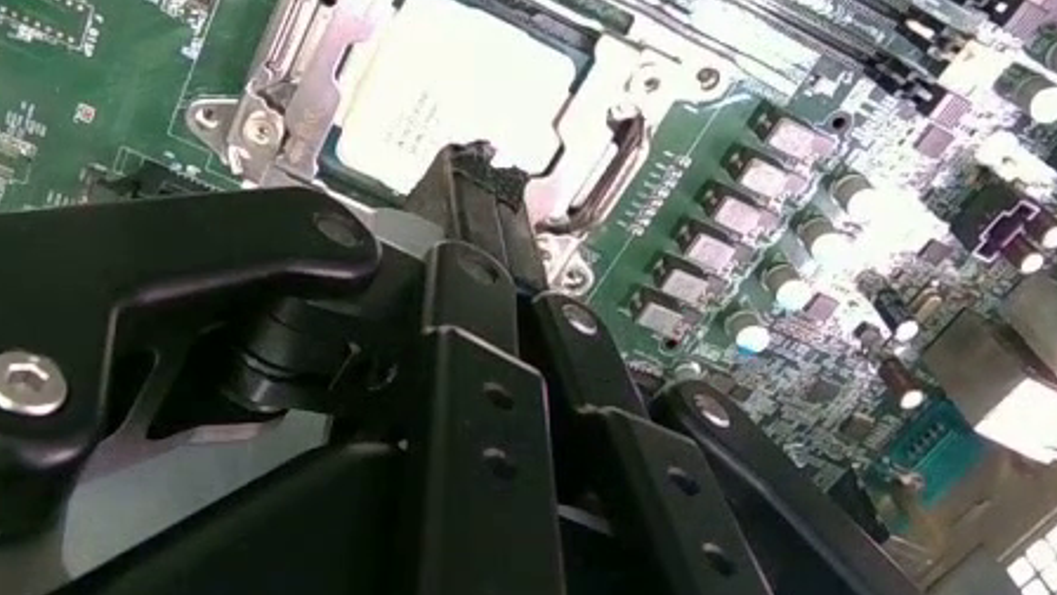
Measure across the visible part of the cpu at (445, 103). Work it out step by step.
True span ≈ 4.8 cm
Opposite edges: (350, 63), (557, 150)
Apparent span = √((557 − 350)² + (150 − 63)²) = 225 px
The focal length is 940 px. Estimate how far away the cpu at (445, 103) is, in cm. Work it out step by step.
Depth = focal length × true span ÷ apparent span = 940 × 4.8 ÷ 225 = 20.1 cm
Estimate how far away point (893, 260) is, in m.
0.22
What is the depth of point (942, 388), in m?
0.22
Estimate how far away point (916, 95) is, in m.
0.19
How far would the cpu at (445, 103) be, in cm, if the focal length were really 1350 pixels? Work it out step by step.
Depth = focal length × true span ÷ apparent span = 1350 × 4.8 ÷ 225 = 28.8 cm
